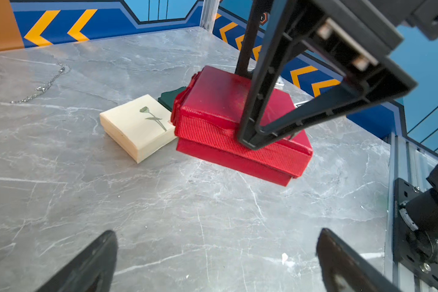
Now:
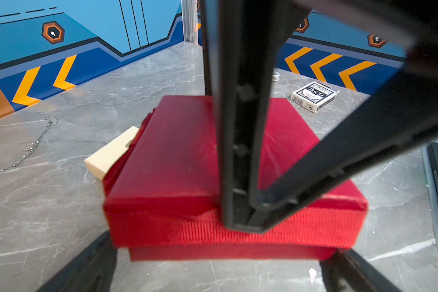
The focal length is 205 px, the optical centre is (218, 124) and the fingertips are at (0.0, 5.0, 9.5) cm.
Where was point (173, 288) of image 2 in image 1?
[167, 243]
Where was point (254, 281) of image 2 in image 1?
[236, 252]
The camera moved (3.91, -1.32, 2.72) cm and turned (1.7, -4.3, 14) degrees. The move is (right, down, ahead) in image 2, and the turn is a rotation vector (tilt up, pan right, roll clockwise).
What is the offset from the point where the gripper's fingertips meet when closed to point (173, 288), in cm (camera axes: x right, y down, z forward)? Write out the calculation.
In image 1: (167, 243)
Lens distortion: small
Corrected for the turn = (167, 243) rotated by (-1.7, 4.3, -14) degrees = (213, 257)
Disparity in x = 213 - 173 = 40 px
Pixels from centre = 213 - 218 = -5 px
Depth = (focal length * move right - pixels from centre * move ahead) / disparity = (205 * 3.91 - (-5) * 2.72) / 40 = (801.55 - (-13.6)) / 40 = 815.15 / 40 = 20.4 cm
Right of the camera ≈ -4.4 cm
Down from the camera ≈ 15.3 cm
From the fingertips = (right, down, depth) - fingertips = (-4.4, 15.3, 20.4) - (0.0, 5.0, 9.5) = (-4.4, 10.3, 10.9) cm
Between the fingers? no
